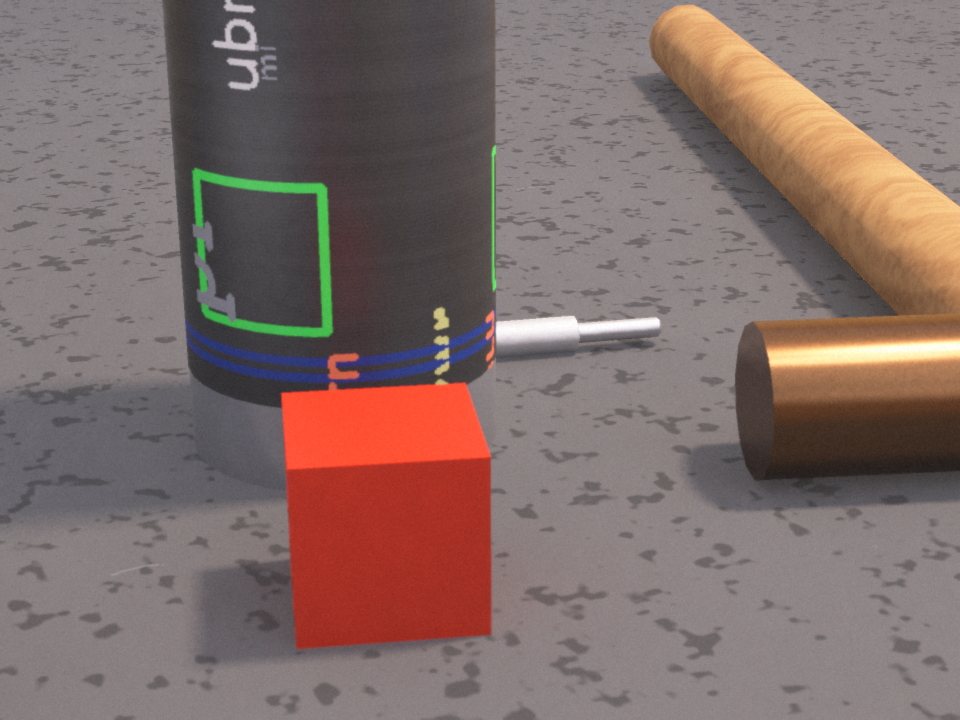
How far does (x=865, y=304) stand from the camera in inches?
14.85

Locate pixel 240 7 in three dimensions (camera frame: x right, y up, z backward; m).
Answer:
(-0.036, 0.053, -0.262)

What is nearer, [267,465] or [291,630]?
[291,630]

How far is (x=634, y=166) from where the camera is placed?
49.0 cm

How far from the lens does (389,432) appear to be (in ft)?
0.798

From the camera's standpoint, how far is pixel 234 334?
0.284m

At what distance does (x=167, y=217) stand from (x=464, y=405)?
0.695 ft

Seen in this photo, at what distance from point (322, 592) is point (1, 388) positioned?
0.399 feet

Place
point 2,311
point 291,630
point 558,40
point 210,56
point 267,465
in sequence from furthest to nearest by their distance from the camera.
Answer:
point 558,40 → point 2,311 → point 267,465 → point 210,56 → point 291,630

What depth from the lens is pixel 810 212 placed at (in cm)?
40.7

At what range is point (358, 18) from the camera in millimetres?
261

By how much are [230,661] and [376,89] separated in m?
0.089

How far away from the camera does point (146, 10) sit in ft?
2.437

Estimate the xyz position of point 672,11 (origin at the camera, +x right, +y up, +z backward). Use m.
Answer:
(0.065, 0.118, -0.589)

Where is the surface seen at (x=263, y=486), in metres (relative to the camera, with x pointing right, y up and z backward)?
(-0.036, -0.021, -0.291)

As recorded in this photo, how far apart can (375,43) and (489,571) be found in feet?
0.271

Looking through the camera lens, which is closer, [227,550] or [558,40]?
[227,550]

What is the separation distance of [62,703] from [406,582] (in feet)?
0.159

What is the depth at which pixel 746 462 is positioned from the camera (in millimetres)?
297

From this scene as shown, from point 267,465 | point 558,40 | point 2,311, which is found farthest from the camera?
point 558,40

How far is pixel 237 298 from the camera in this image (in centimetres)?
28.1

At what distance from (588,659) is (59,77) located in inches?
16.95
